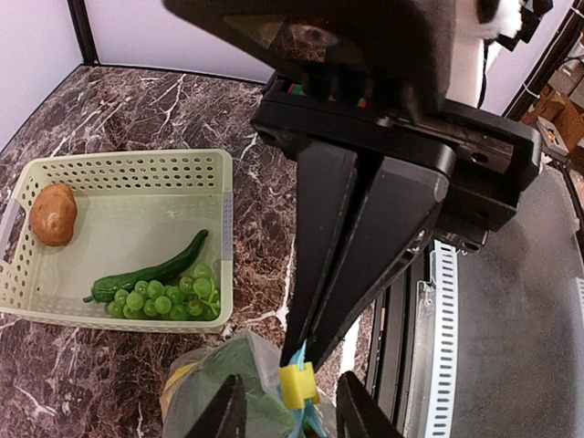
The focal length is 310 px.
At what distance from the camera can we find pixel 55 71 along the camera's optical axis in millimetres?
535

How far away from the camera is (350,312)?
9.3 cm

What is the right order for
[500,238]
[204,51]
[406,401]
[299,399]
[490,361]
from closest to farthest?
[299,399], [406,401], [490,361], [500,238], [204,51]

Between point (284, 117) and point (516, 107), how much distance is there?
0.674 meters

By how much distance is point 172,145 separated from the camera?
1.537ft

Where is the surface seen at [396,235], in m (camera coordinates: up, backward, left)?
(-0.004, -0.085, -0.032)

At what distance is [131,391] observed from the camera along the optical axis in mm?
284

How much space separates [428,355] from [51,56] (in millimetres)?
908

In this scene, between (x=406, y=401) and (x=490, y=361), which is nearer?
(x=406, y=401)

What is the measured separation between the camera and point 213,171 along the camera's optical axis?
1.274ft

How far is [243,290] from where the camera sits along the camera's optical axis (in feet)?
1.195

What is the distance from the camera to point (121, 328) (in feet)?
0.865

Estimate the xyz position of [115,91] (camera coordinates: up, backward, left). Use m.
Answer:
(0.258, -0.530, 0.339)

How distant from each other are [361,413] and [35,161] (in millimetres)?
457

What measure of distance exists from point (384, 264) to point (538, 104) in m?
3.154

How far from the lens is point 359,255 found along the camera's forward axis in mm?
89

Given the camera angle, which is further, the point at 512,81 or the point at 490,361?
the point at 512,81

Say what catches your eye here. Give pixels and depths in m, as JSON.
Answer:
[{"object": "long green pepper", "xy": [151, 270], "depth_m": 0.332}, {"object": "pale green basket", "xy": [129, 160], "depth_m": 0.359}, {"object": "brown potato", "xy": [54, 214], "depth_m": 0.324}]
